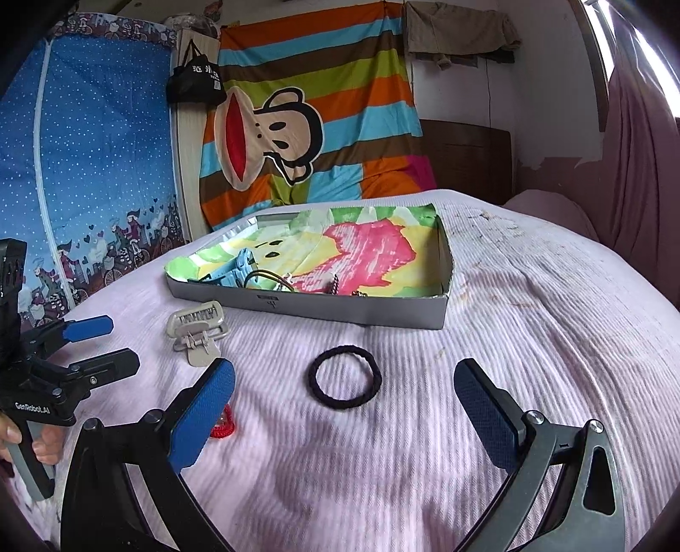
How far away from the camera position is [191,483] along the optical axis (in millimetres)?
110

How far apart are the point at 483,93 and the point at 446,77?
256 mm

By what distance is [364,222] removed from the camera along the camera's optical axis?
0.414 meters

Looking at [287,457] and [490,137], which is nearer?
[287,457]

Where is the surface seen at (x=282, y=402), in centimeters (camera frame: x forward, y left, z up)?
(16.9, 4.2, -8.3)

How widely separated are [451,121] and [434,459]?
1718mm

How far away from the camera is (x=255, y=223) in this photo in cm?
48.0

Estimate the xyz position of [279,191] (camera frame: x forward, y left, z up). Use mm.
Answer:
(1271, 325, 493)

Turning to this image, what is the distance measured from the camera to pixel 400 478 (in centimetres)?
11.4

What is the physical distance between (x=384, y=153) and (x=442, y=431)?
140.8cm

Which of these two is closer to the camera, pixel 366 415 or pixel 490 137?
pixel 366 415

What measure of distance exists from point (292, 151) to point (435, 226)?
1.257m

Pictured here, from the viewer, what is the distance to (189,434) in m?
0.065

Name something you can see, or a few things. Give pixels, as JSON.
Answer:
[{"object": "black hair tie", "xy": [345, 377]}]

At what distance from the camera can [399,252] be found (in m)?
0.343

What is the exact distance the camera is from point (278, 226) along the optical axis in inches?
18.58

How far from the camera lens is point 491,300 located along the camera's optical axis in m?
0.228

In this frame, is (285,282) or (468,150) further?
(468,150)
